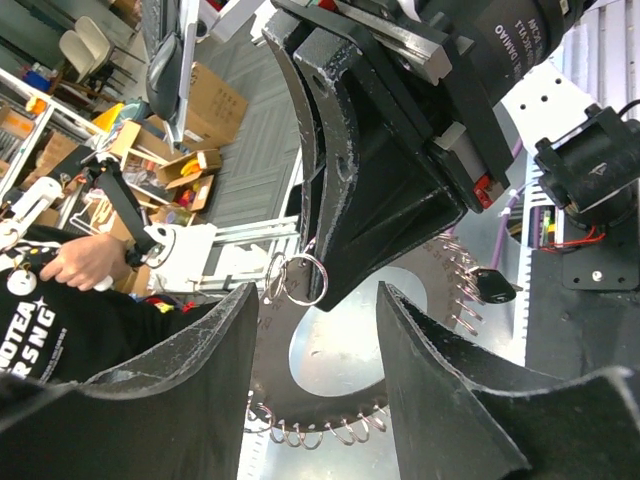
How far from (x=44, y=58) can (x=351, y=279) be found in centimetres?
589.0

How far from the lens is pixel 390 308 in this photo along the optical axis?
11.8 centimetres

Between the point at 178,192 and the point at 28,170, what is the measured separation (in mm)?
1113

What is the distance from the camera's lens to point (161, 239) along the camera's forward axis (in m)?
0.88

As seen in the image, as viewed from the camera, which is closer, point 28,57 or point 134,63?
point 28,57

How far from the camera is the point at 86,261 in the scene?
2.621ft

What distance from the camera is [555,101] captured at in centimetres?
37.8

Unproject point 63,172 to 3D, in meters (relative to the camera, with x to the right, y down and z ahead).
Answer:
(-0.465, -0.122, 0.779)

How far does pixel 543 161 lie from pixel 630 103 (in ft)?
0.68

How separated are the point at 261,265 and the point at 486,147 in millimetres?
698

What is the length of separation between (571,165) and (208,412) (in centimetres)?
39.3

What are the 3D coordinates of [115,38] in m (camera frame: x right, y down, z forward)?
(-2.543, -2.507, 5.336)

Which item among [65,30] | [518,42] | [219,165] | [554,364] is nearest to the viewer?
[518,42]

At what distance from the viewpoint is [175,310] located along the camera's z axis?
1.06 m

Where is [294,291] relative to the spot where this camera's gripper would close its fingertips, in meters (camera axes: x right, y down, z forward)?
(-0.010, 0.005, 0.042)

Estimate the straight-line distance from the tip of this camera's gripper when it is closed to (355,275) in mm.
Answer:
46

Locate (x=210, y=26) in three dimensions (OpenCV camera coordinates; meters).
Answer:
(-0.159, -0.311, 0.625)

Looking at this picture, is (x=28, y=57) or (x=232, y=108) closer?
(x=232, y=108)

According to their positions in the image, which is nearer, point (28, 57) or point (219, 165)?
point (219, 165)

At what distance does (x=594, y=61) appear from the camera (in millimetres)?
561

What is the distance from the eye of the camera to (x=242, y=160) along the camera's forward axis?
2787 millimetres

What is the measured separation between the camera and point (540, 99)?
0.38m

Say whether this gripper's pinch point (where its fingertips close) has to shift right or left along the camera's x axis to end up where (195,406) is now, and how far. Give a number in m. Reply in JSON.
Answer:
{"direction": "left", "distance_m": 0.020}

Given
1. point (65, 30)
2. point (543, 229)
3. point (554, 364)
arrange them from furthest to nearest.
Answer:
point (65, 30), point (543, 229), point (554, 364)

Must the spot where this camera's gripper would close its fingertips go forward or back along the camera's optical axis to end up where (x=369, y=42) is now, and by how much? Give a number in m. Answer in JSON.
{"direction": "back", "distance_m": 0.033}

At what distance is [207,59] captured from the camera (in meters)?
4.07

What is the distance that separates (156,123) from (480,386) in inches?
131.64
